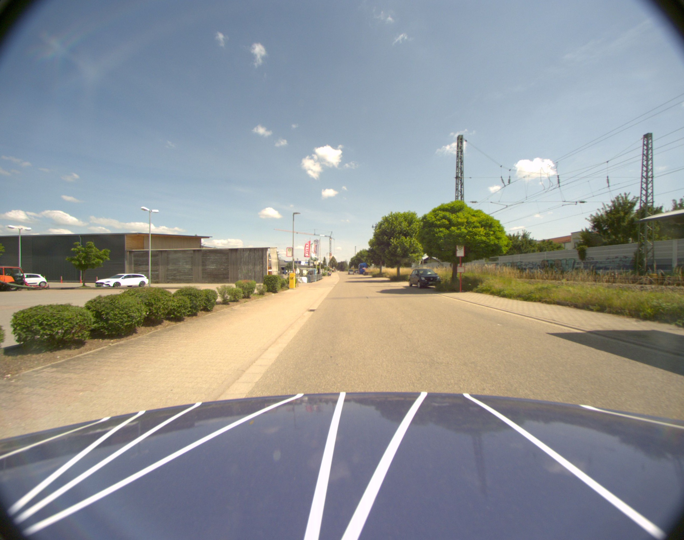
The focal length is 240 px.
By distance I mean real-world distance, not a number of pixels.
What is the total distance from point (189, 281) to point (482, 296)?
36.6 meters

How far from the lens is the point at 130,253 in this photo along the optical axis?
35.7m

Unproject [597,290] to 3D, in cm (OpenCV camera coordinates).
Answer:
(992, 71, 936)

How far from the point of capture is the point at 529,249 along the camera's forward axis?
42905 mm

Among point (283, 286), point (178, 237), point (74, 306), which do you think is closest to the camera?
point (74, 306)

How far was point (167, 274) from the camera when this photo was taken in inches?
1376

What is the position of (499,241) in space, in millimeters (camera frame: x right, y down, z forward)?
(9166, -1802, 14126)

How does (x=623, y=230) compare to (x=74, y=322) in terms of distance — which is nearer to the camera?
(x=74, y=322)

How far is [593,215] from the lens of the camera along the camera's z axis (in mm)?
28273

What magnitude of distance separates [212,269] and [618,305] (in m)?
37.8

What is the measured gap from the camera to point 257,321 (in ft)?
25.7

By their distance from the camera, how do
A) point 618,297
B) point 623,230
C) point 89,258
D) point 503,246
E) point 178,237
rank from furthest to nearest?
point 178,237 > point 623,230 > point 89,258 > point 503,246 > point 618,297

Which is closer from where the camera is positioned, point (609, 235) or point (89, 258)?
point (89, 258)

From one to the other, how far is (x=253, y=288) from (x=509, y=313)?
425 inches

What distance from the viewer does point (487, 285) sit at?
1394 cm

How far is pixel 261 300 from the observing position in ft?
42.6

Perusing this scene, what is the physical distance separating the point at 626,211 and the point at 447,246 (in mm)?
26807

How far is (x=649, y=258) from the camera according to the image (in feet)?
69.9

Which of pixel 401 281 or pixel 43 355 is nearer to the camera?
pixel 43 355

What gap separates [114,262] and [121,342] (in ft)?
141

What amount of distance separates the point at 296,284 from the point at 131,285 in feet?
61.7

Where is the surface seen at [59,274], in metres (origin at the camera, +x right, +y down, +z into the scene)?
(-44.33, 0.36, 37.53)

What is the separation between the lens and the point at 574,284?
10.2m
